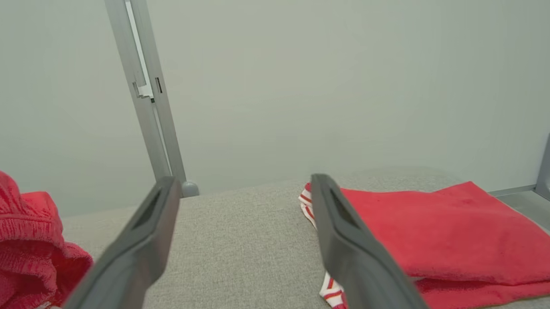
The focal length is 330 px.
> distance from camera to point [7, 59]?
Looks like 546 mm.
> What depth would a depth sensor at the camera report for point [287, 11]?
Looks like 604 mm.
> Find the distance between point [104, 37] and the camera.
It's 565 mm away.
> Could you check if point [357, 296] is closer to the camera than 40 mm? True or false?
false
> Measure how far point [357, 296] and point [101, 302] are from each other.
Close to 55 mm.
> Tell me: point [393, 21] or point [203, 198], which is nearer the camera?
Point [203, 198], by the look of it.
